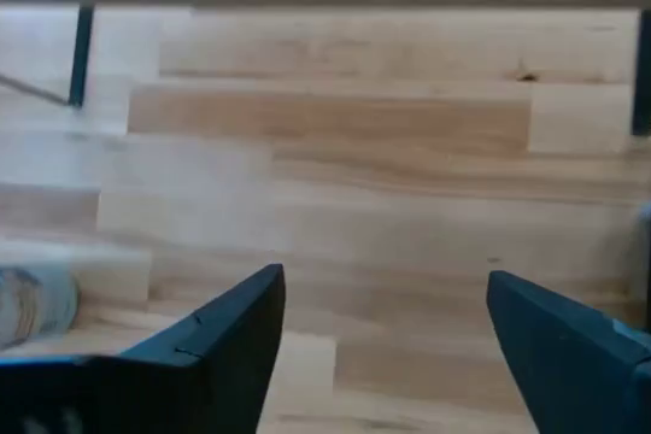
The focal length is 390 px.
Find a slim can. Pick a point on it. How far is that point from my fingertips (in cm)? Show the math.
Where the fingertips would meet: pixel (397, 283), depth ≈ 10.9 cm
Slim can: pixel (15, 306), depth ≈ 24.4 cm
Ahead = object depth − fingertip depth = 24.4 − 10.9 = 13.5 cm
Right of the fingertips ≈ -22.9 cm
Down from the fingertips ≈ 3.9 cm
Straight-line distance = √(ahead² + right² + down²) = √(13.5² + (-22.9)² + 3.9²) = 26.9 cm
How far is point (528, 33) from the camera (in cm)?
24.7
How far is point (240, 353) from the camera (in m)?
0.073
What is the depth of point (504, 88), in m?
0.248
